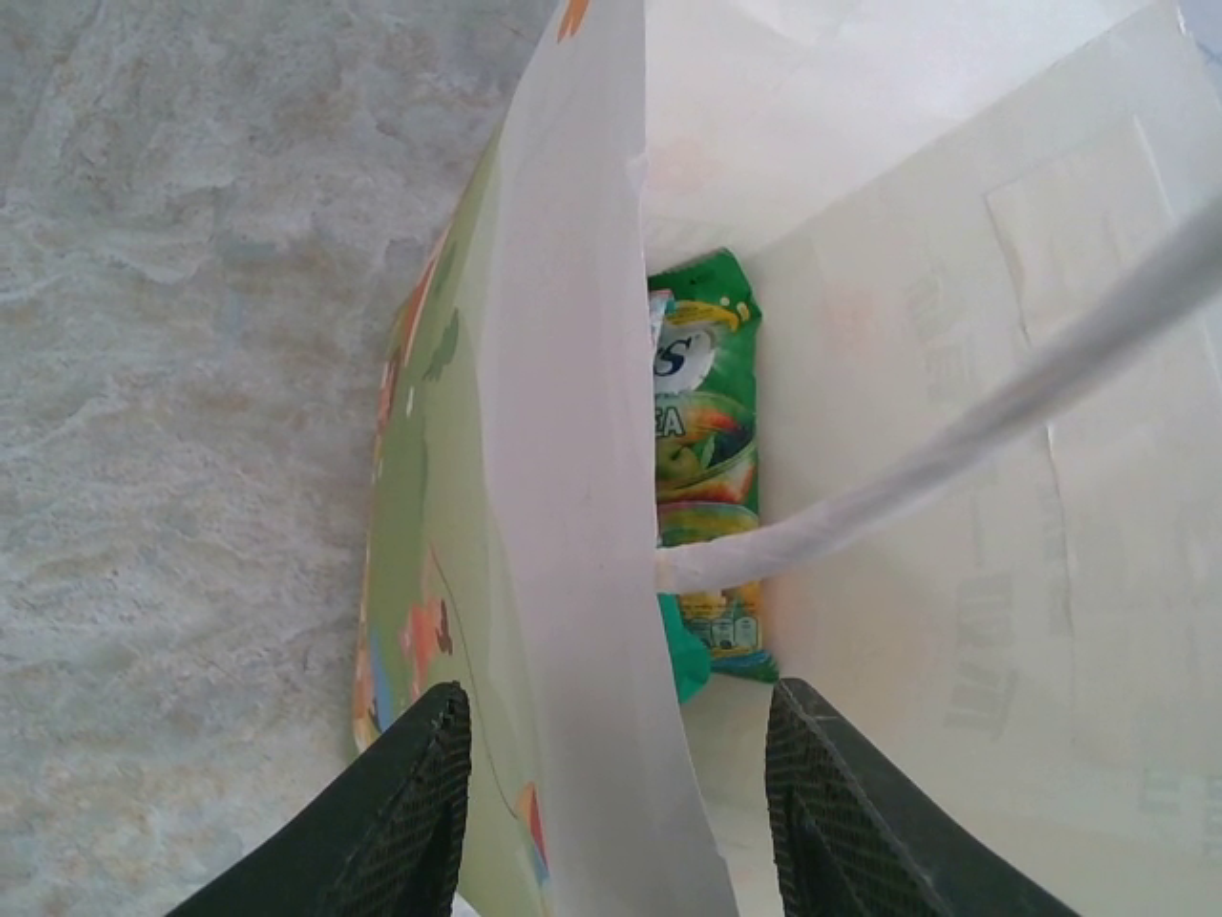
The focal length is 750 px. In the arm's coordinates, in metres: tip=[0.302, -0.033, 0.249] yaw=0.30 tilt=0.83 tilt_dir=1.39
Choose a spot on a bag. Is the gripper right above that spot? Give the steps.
Bag: at (573, 383)
Spot straight below the gripper: (619, 719)
Error right in the image ≈ -0.010 m
Error up in the image ≈ 0.041 m
Image right, in the arm's axes = (cos(yaw), sin(yaw)) = (cos(0.30), sin(0.30)) = (0.955, 0.296)
Image up, in the arm's axes = (-sin(yaw), cos(yaw)) = (-0.296, 0.955)
Move = error right × image right + error up × image up = -0.010 × (0.955, 0.296) + 0.041 × (-0.296, 0.955) = (-0.022, 0.036) m
Target = tip + move = (0.302, -0.033) + (-0.022, 0.036) = (0.280, 0.003) m
Distance to move = √((-0.022)² + 0.036²) = 0.042 m
Lined up (within 0.02 m)? 0.042 ≥ 0.02, so no
